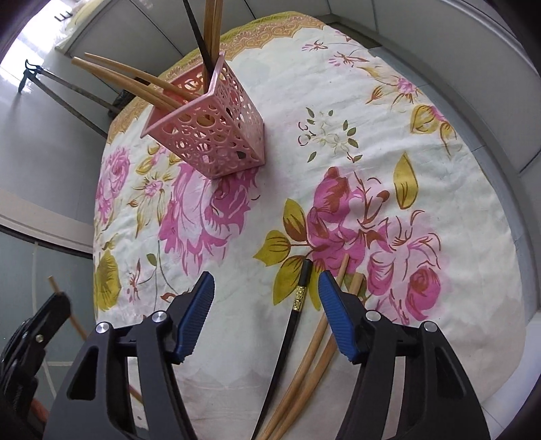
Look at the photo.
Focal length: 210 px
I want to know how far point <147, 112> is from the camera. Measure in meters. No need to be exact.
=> 0.35
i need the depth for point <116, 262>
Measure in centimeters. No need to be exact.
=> 26
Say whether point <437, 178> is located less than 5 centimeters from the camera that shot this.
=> No
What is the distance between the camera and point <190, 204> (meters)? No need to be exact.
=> 0.23
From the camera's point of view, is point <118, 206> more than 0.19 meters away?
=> Yes
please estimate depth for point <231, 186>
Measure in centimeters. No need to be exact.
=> 21
